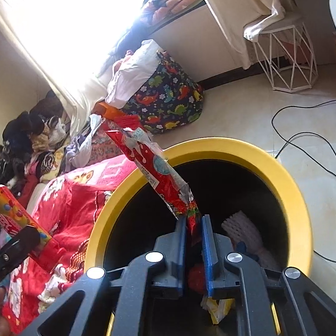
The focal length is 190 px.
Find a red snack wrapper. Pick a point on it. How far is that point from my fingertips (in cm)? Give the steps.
Where the fingertips would meet: pixel (194, 226), depth ≈ 12.9 cm
Red snack wrapper: pixel (154, 168), depth ≈ 12.5 cm
Ahead = object depth − fingertip depth = 12.5 − 12.9 = -0.4 cm
Right of the fingertips ≈ -2.7 cm
Down from the fingertips ≈ -4.0 cm
Straight-line distance = √(ahead² + right² + down²) = √((-0.4)² + (-2.7)² + (-4.0)²) = 4.8 cm
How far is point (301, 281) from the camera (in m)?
0.06
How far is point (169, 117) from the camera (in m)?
1.22
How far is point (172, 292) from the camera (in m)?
0.07
